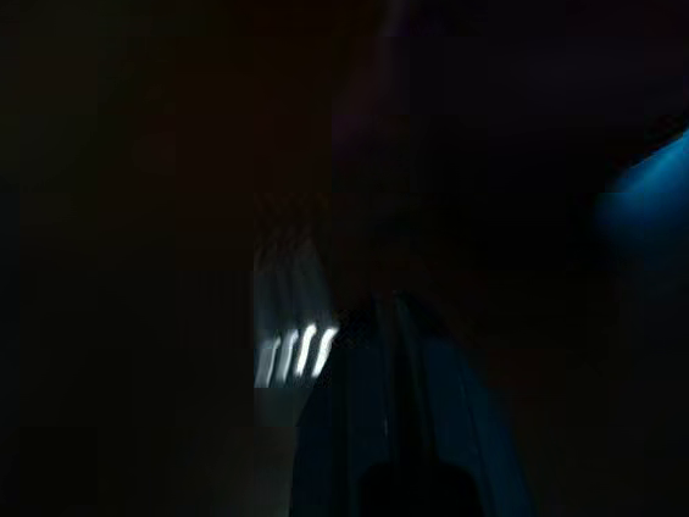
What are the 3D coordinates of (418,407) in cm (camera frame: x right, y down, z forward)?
(1.0, 2.1, 6.9)

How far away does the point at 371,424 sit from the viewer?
69 millimetres

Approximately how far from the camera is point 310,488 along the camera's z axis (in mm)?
67

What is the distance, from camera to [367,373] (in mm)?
69

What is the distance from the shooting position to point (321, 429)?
0.218ft

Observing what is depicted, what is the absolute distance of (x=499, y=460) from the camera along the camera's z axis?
0.066 meters

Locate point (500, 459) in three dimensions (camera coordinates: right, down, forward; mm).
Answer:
(20, 26, 66)

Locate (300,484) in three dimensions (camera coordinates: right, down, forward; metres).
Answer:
(-0.006, 0.029, 0.063)

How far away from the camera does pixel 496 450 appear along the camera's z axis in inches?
2.62

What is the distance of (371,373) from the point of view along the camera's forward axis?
0.069m

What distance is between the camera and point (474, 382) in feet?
0.226

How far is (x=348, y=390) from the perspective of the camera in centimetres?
6.9
